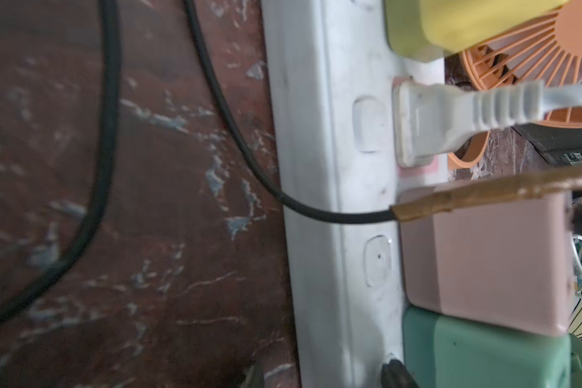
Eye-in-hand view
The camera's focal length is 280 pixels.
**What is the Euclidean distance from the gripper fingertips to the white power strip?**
Looks like 91 millimeters.

